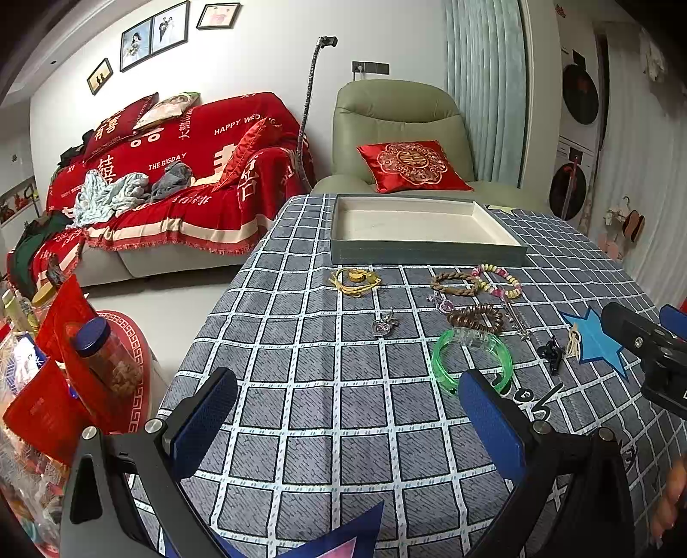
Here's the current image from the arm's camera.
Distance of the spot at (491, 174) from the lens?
The camera is separated from the spot at (491, 174) by 120.7 cm.
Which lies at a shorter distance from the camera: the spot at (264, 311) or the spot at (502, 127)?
In the depth comparison of the spot at (264, 311) and the spot at (502, 127), the closer one is the spot at (264, 311).
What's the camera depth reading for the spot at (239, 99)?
The camera depth at the spot at (239, 99) is 121.4 cm.
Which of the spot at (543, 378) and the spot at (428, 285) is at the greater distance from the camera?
As for the spot at (543, 378) and the spot at (428, 285), the farther away is the spot at (428, 285).
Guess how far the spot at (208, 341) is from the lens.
From the viewpoint of this photo, the spot at (208, 341) is 23.3 cm away.
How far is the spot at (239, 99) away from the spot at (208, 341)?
The straight-line distance between the spot at (239, 99) and the spot at (208, 341) is 167.2 cm.
